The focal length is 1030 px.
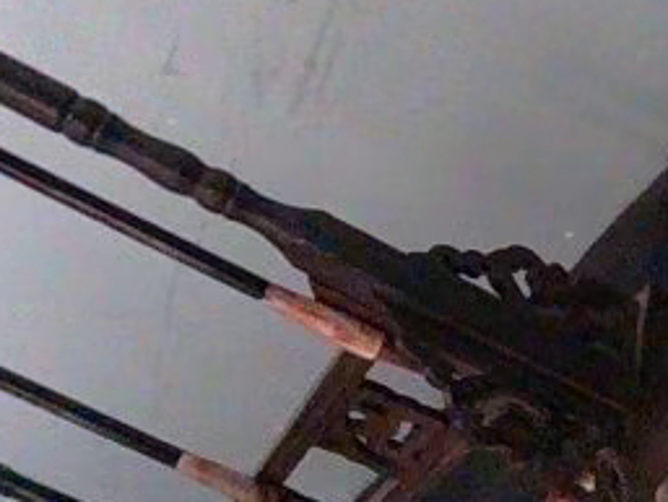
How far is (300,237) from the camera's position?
0.299m

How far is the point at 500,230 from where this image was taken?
0.510 metres

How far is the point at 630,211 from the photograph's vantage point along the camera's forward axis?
18.34 inches

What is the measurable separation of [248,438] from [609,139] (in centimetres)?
38.6

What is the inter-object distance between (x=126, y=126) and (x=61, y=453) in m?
0.599

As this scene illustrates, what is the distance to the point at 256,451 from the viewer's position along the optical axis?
0.747 metres

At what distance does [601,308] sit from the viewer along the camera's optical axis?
0.340 m

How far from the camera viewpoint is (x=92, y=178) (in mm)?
578

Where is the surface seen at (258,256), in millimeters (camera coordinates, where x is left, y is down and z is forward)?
(41, 3, 586)

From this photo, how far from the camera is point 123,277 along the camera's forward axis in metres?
0.637

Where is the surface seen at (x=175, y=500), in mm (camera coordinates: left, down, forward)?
(126, 202, 847)

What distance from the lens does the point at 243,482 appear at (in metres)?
0.403

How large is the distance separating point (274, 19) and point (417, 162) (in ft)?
0.315

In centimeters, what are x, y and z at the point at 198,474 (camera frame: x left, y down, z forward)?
(5.1, 8.6, 40.2)

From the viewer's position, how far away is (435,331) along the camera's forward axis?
30.1cm

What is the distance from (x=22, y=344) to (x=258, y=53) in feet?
1.128

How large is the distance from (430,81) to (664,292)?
0.525ft
